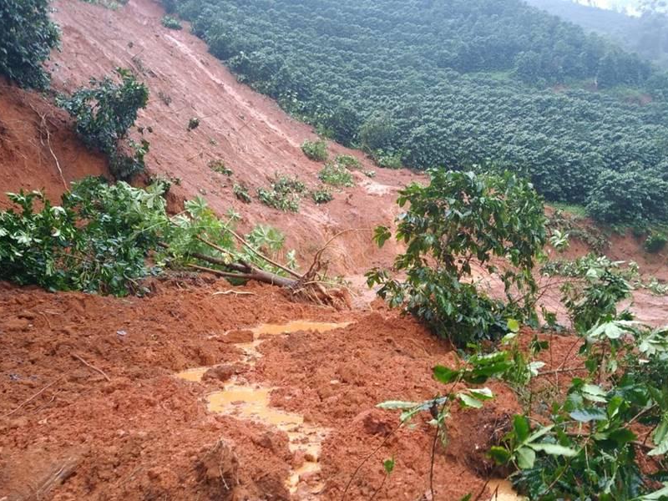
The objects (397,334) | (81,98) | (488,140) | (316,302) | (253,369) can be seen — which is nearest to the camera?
(253,369)

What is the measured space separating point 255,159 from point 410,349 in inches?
506

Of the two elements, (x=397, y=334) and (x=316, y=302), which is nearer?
(x=397, y=334)

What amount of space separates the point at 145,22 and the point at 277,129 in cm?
885

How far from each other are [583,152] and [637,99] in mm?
10707

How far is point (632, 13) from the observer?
7170cm

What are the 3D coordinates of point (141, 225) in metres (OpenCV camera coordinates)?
(-2.63, -0.34, 6.95)

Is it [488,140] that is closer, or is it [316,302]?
[316,302]

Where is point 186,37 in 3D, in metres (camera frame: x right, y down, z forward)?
(-7.59, -10.96, 26.22)

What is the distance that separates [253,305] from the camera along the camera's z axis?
6628mm

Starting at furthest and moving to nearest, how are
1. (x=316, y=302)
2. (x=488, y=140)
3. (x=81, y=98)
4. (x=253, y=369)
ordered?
(x=488, y=140), (x=81, y=98), (x=316, y=302), (x=253, y=369)

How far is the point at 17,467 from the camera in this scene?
2466mm

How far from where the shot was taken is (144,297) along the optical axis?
6.25 m

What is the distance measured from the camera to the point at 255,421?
11.3ft

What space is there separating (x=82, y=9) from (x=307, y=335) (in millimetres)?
18142

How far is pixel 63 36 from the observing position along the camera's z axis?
47.0ft

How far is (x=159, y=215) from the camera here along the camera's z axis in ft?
23.4

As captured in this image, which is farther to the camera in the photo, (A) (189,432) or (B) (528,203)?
(B) (528,203)

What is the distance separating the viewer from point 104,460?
2.54 m

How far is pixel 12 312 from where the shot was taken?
4667 mm

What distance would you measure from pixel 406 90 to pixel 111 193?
85.2 ft

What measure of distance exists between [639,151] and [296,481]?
88.5 ft

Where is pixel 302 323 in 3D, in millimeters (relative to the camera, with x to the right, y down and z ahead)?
(-398, 933, 6456)
